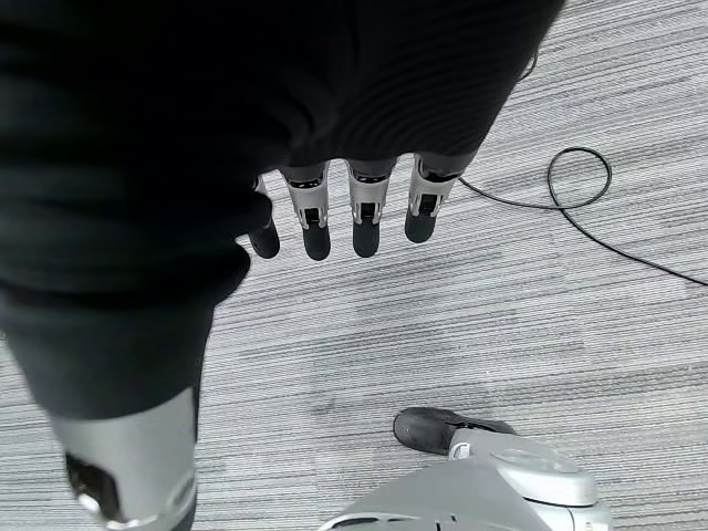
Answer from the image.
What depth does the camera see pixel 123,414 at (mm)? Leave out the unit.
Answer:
59
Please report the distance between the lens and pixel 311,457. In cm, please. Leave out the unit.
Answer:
61.8
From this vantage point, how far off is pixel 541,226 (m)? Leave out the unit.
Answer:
0.604
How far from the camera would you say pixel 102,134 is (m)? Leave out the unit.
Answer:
0.040
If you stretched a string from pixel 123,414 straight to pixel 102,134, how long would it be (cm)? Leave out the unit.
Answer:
4.4
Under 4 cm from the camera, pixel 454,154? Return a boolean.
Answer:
false
